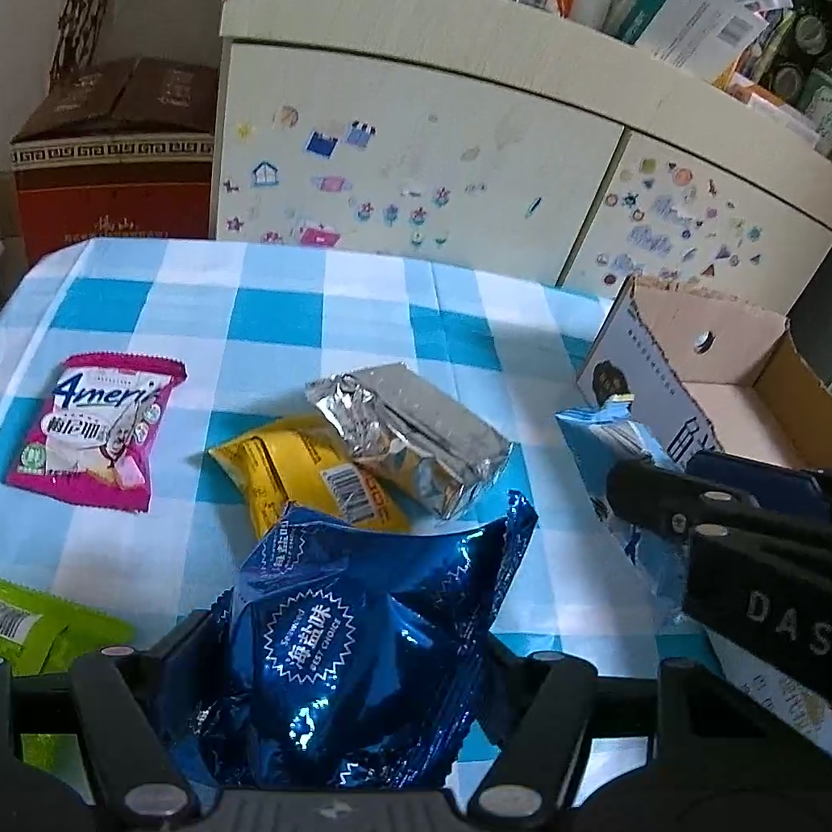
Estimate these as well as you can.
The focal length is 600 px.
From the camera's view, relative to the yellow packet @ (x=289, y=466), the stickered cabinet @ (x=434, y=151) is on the right.
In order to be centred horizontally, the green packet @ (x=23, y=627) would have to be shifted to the right.
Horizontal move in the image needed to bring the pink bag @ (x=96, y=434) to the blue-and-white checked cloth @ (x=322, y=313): right.
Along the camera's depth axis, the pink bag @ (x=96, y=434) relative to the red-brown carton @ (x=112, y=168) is closer.
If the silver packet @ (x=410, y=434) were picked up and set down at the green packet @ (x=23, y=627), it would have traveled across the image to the left.
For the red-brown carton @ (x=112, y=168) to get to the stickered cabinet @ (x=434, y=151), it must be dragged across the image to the right.
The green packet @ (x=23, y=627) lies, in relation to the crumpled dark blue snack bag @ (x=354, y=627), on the left side of it in the image.
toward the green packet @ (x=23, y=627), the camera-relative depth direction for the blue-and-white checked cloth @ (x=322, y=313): closer
